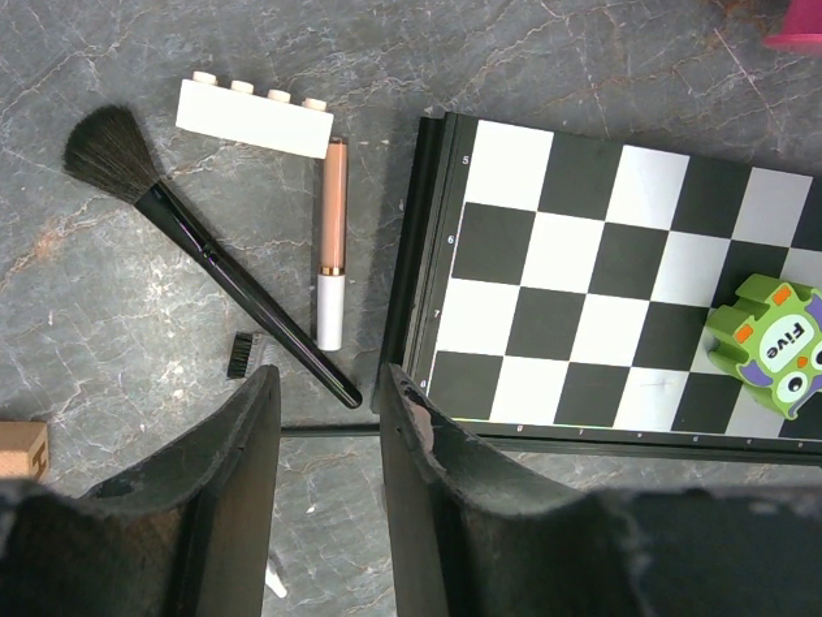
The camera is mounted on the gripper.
(1) Drawing a vertical line through the white cap at pixel (332, 284), how many of the green owl block at pixel (783, 350) and the white cap at pixel (332, 284) lie strictly to its left in the picture: none or one?
Solution: none
(2) Which direction, left or right as seen in the image, should the green owl block at pixel (783, 350) be nudged to get it farther from the white cap at pixel (332, 284)?
Solution: right
